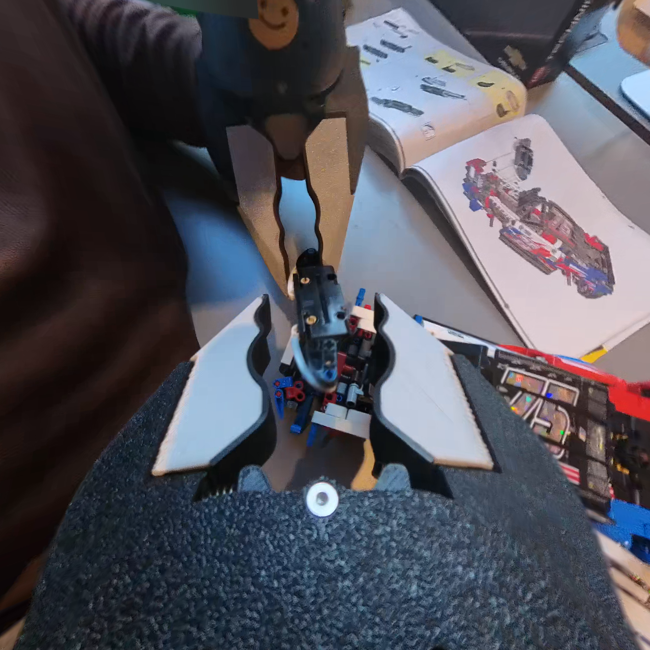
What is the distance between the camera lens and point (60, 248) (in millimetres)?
144

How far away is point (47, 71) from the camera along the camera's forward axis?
15.3cm

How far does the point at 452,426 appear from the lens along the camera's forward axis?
0.070 m

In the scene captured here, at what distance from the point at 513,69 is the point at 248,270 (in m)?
0.438

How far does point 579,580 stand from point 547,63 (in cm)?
52.2

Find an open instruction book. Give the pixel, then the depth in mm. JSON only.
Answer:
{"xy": [528, 246], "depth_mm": 283}

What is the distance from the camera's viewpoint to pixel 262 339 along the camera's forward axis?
0.103 meters

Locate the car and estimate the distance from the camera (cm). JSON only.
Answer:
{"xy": [563, 405], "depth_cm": 17.2}

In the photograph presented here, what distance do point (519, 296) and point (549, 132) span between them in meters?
0.218

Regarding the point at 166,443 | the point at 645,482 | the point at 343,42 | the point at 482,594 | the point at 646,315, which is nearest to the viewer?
the point at 482,594

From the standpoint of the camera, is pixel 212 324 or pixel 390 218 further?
pixel 390 218

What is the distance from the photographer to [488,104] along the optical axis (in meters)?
0.315

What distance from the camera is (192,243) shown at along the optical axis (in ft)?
0.914

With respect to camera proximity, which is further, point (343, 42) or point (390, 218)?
point (390, 218)

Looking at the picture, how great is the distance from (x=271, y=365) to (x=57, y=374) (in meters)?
0.137

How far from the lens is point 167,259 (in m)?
0.230

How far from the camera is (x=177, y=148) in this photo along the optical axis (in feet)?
1.047

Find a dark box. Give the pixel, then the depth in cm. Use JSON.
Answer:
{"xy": [528, 35], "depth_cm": 33.0}

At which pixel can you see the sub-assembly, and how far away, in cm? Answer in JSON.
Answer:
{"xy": [320, 309], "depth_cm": 15.0}

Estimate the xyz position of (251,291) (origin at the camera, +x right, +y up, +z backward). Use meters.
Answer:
(-0.072, 0.032, -0.265)

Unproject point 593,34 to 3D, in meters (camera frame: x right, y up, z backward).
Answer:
(0.381, 0.412, -0.387)
